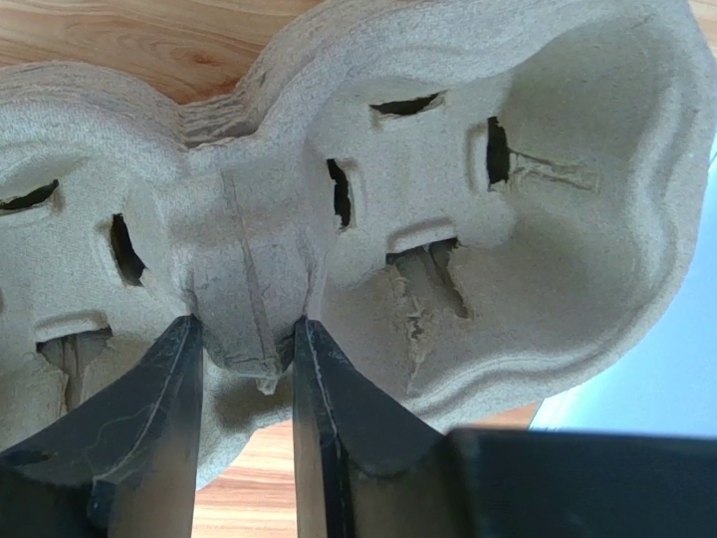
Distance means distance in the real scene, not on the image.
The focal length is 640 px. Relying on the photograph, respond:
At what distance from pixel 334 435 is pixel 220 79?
0.139 m

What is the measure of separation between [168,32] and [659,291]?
0.144 meters

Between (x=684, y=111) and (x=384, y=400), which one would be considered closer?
(x=384, y=400)

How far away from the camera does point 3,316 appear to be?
163mm

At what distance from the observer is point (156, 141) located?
12.1 cm

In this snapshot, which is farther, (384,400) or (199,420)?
(199,420)

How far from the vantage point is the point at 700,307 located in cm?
31.5

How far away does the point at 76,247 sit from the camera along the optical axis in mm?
158

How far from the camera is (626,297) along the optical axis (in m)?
0.166

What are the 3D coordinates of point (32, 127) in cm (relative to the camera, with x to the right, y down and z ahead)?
(-6.2, -2.7, 11.4)

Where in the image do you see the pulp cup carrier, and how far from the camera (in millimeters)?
(527,155), 176 millimeters

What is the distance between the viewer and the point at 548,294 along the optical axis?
0.177m

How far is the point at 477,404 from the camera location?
172mm

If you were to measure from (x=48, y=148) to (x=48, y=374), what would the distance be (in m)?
0.081

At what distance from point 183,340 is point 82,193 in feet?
0.185

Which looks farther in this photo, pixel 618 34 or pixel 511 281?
pixel 511 281

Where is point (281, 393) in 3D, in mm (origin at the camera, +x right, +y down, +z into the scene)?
(-18, 29, 150)

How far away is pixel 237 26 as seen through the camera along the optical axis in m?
0.183
